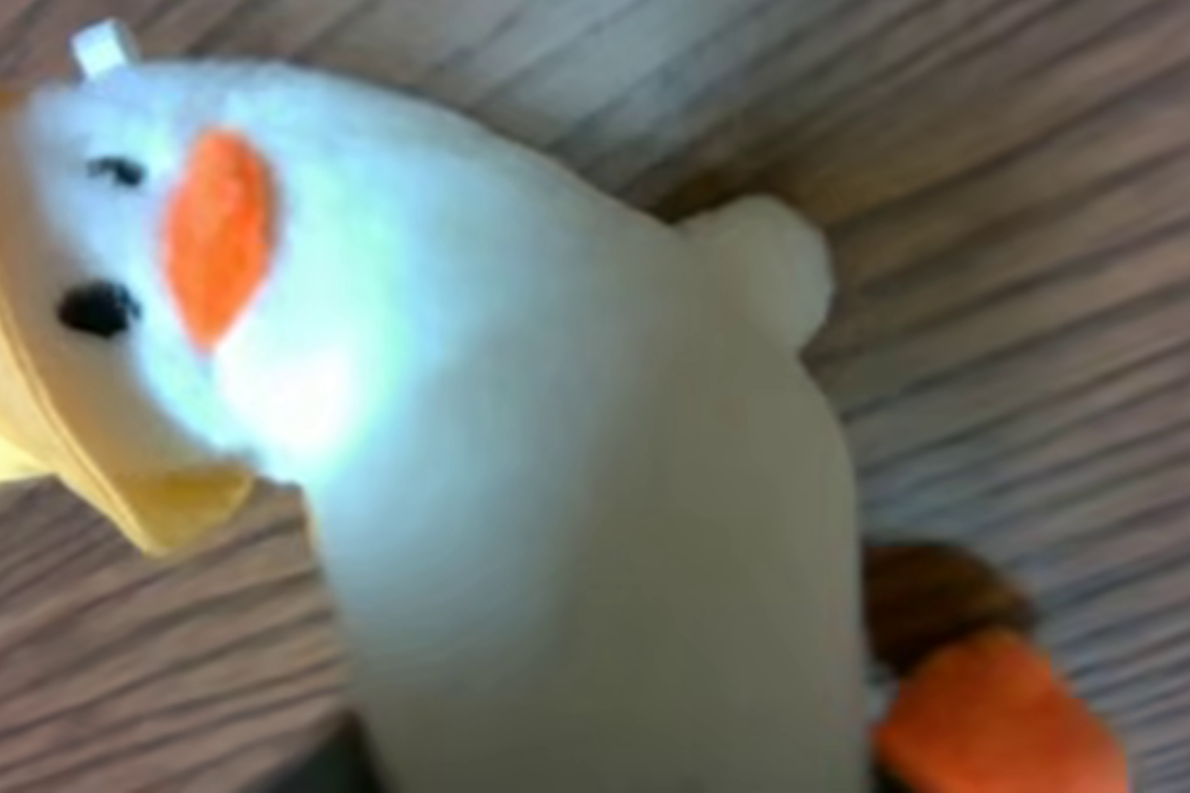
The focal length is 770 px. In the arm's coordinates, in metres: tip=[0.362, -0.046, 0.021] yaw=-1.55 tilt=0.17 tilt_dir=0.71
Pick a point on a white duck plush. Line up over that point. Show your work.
White duck plush: pixel (242, 275)
Going straight down, the gripper lands at: (610, 521)
Offset right in the picture ≈ -0.025 m
Offset up in the picture ≈ 0.050 m
Picture right, in the arm's axes = (cos(yaw), sin(yaw)) = (cos(-1.55), sin(-1.55)) = (0.021, -1.000)
Picture up, in the arm's axes = (-sin(yaw), cos(yaw)) = (1.000, 0.021)
Move = offset right × picture right + offset up × picture up = -0.025 × (0.021, -1.000) + 0.050 × (1.000, 0.021) = (0.049, 0.026) m
Goal = tip + move = (0.362, -0.046) + (0.049, 0.026) = (0.411, -0.020) m
Distance to move = √(0.049² + 0.026²) = 0.055 m
Lined up already (within 0.02 m)? 0.055 ≥ 0.02, so no
